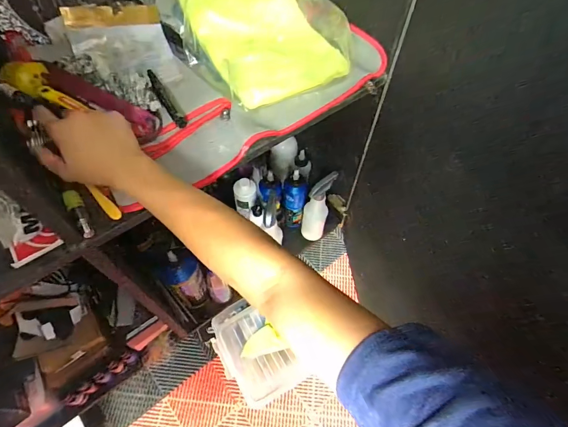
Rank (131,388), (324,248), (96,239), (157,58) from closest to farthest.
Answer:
(96,239) < (157,58) < (131,388) < (324,248)

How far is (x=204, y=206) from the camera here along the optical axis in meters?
0.366

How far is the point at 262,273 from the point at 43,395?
693 millimetres

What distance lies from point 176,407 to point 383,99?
1283 millimetres

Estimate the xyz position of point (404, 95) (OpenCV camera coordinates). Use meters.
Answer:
(0.213, -0.208, 0.585)

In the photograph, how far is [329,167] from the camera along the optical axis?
92.5 centimetres

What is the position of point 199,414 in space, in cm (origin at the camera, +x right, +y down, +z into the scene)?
(-32.1, 76.2, 125.3)

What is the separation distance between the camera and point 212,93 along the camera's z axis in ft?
1.818

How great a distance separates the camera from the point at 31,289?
702mm

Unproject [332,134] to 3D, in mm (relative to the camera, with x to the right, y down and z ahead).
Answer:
(127, -204, 858)

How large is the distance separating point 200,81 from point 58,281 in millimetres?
546

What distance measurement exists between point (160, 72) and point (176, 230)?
1.097ft

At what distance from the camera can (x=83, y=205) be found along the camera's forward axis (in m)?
0.429

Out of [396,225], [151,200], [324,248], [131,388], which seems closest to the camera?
[151,200]

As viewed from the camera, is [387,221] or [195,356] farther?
[195,356]

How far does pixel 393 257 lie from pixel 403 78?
0.453 m

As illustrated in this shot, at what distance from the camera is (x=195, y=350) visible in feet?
4.370

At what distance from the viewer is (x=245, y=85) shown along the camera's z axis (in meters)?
0.516

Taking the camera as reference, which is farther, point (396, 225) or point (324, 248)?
point (324, 248)

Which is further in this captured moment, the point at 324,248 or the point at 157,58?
the point at 324,248

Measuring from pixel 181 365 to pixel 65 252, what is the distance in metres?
1.071

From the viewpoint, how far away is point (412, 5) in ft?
1.623

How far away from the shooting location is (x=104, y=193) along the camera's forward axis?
43.6 centimetres
